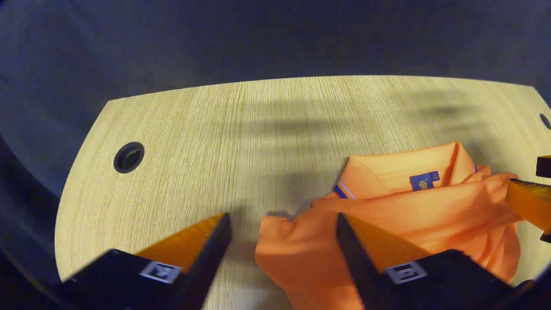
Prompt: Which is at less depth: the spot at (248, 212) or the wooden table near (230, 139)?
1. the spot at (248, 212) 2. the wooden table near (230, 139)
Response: 1. the spot at (248, 212)

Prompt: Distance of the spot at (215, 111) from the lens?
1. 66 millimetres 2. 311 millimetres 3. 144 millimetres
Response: 2. 311 millimetres

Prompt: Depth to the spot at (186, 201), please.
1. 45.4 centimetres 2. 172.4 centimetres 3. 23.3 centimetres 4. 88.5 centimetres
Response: 3. 23.3 centimetres

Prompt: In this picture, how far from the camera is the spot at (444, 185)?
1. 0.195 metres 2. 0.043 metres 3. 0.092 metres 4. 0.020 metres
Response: 1. 0.195 metres

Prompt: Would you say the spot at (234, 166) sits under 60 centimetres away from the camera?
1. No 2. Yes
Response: 2. Yes

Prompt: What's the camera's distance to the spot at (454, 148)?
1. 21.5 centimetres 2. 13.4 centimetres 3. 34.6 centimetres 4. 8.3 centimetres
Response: 1. 21.5 centimetres

